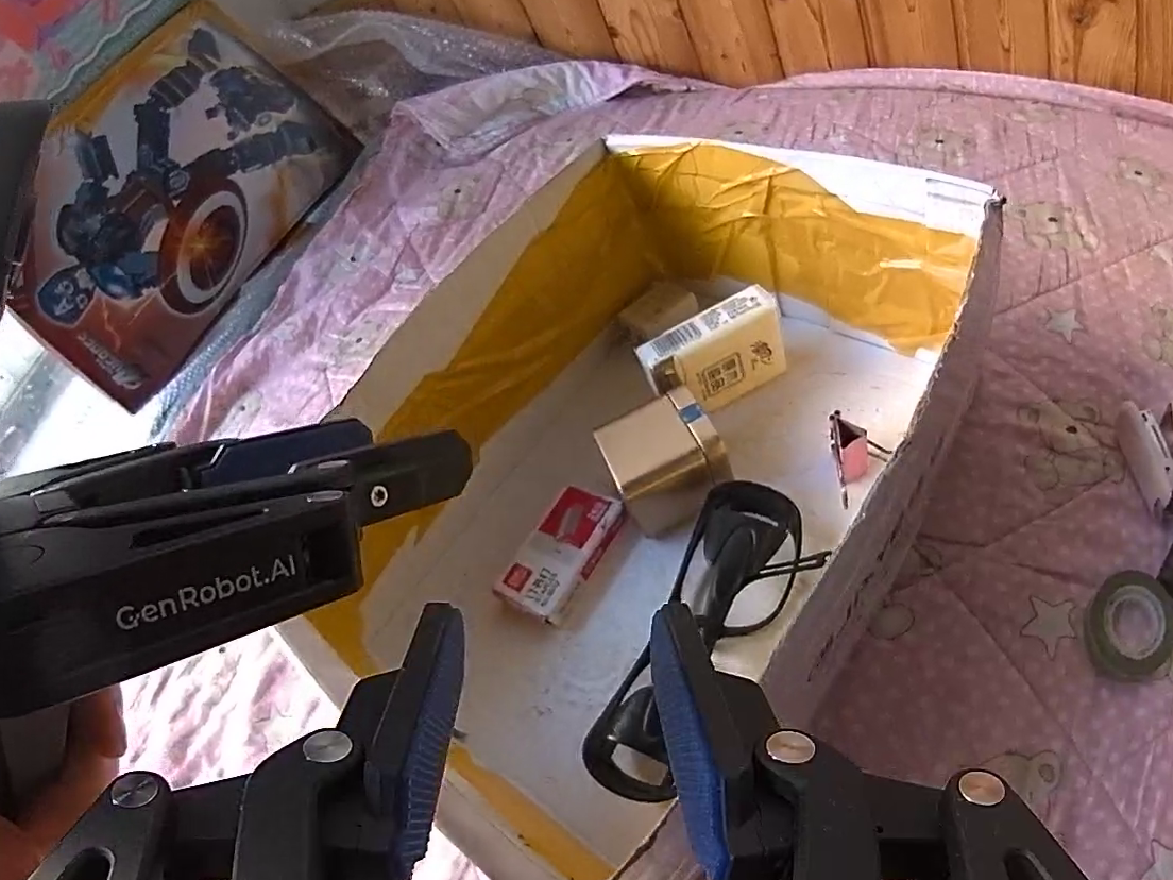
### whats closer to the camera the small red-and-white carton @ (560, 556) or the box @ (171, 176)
the small red-and-white carton

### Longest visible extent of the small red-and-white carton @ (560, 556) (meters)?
~0.070m

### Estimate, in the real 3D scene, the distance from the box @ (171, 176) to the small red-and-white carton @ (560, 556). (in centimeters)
~65.6cm

